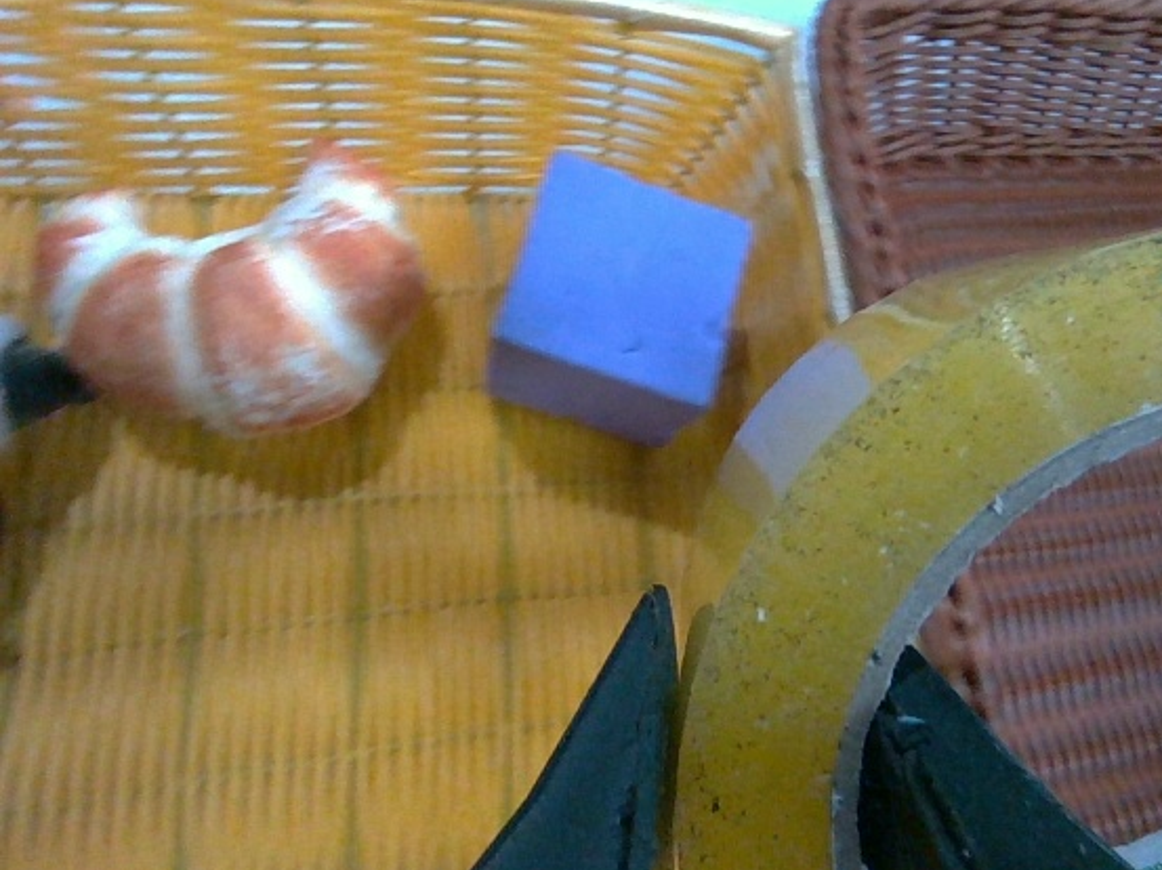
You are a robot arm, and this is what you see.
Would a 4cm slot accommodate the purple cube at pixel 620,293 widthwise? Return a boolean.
False
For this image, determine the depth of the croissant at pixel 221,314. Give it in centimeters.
21.0cm
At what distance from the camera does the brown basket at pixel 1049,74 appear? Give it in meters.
0.319m
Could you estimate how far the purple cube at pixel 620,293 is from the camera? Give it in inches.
8.9in
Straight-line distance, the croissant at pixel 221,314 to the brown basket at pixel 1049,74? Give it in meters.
0.300m
